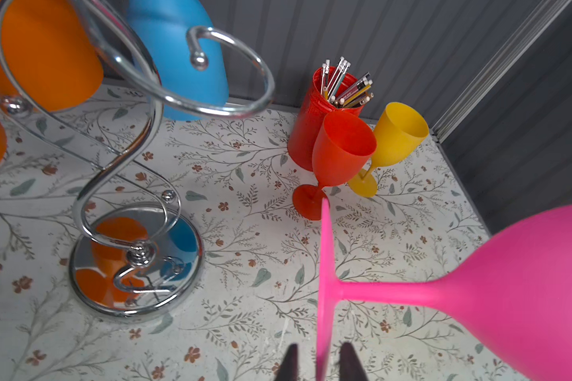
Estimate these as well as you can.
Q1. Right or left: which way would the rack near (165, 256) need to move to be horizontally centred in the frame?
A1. right

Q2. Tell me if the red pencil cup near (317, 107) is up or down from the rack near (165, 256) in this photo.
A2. up

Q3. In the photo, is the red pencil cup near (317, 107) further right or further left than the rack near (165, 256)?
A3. right

